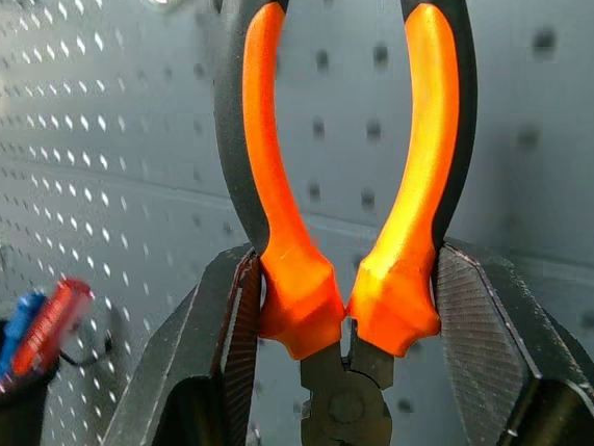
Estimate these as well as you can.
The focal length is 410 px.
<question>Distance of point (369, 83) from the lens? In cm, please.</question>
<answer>The z-distance from the camera to point (369, 83) is 15.2 cm.</answer>
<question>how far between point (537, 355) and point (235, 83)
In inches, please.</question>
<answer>The distance from point (537, 355) to point (235, 83) is 2.7 in.</answer>
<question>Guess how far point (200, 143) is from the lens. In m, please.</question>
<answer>From the viewpoint of this photo, point (200, 143) is 0.214 m away.</answer>
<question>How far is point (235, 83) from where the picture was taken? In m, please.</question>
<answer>The camera sees point (235, 83) at a depth of 0.077 m.</answer>
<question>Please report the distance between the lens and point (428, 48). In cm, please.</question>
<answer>In camera coordinates, point (428, 48) has a depth of 7.7 cm.</answer>
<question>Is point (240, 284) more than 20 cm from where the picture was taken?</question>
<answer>No.</answer>
